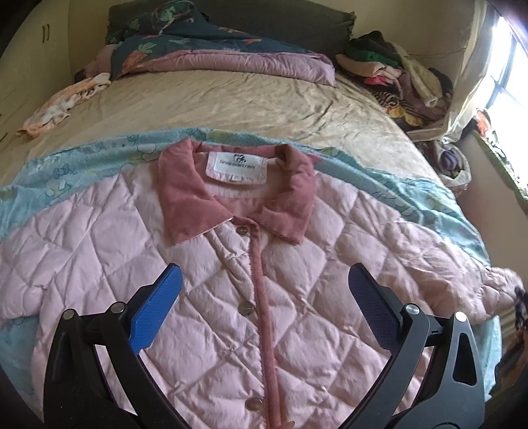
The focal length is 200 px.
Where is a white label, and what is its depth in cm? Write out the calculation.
Position in the image: (231, 167)
Endpoints: (208, 165), (266, 169)
Span in pixels = √((266 − 208)² + (169 − 165)²) = 58 px
True span ≈ 8.7 cm
Depth = focal length × true span / span in pixels = 200 × 8.7 / 58 = 30.0 cm
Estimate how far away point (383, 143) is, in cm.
54.4
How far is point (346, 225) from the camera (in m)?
0.265
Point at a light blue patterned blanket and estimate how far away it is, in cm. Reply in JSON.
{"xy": [118, 151], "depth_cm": 28.9}
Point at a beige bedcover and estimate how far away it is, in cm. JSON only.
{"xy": [340, 116], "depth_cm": 59.2}
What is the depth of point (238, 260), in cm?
21.3
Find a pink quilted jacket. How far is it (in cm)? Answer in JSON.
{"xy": [264, 338], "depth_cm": 16.4}
